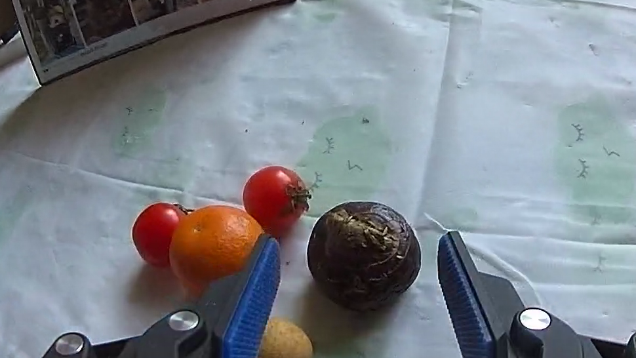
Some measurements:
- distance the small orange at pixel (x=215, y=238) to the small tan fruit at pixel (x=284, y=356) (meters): 0.049
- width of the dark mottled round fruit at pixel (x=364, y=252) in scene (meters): 0.038
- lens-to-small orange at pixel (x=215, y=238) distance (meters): 0.137
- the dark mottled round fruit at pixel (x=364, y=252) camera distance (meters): 0.129
